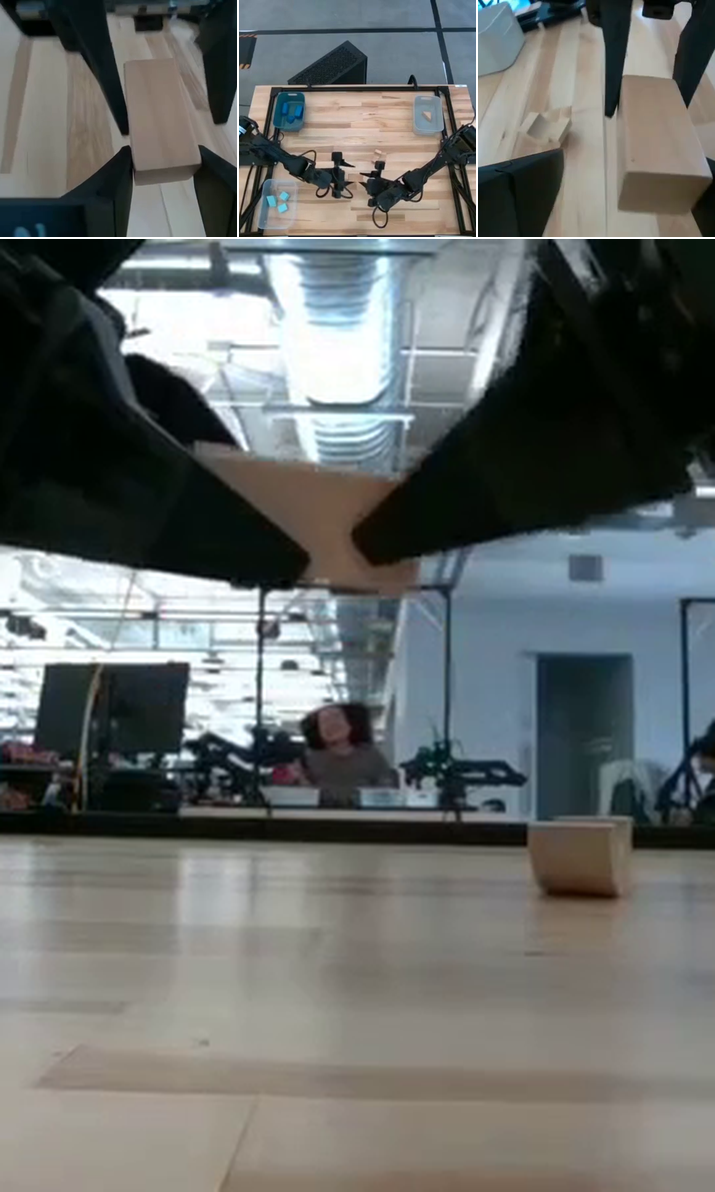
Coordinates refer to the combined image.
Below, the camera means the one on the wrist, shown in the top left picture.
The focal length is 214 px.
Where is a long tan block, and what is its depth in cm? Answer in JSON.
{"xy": [159, 118], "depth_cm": 9.8}
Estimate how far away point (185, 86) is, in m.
0.34
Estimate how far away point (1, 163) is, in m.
0.17
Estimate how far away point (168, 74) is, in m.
0.11
